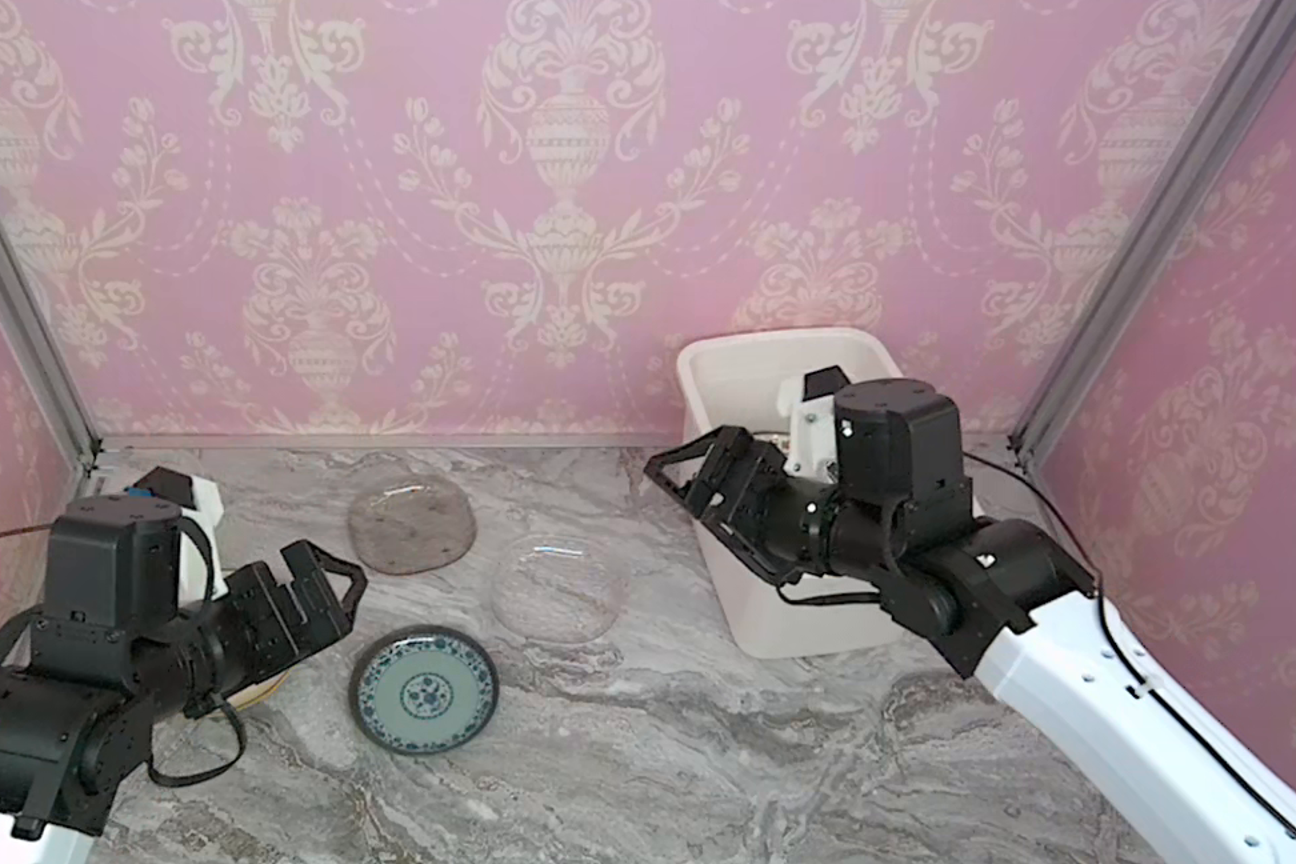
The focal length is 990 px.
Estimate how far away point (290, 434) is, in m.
1.27
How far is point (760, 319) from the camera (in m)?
1.14
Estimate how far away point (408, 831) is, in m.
0.92
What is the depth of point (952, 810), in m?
0.94
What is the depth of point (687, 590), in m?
1.10
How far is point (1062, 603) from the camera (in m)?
0.52
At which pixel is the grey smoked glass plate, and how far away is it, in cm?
(407, 523), 115.8 cm
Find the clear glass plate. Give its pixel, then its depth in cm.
(554, 596), 109.2 cm
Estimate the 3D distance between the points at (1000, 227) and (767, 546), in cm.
60.4
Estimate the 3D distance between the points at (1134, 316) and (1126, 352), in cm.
4.3
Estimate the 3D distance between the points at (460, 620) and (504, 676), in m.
0.09
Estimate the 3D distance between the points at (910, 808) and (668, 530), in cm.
39.3
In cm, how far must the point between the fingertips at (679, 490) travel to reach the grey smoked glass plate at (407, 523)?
46.7
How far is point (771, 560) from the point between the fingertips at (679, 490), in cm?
10.4
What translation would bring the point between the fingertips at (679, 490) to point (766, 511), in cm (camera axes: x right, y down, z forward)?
4.1, 1.9, -9.8
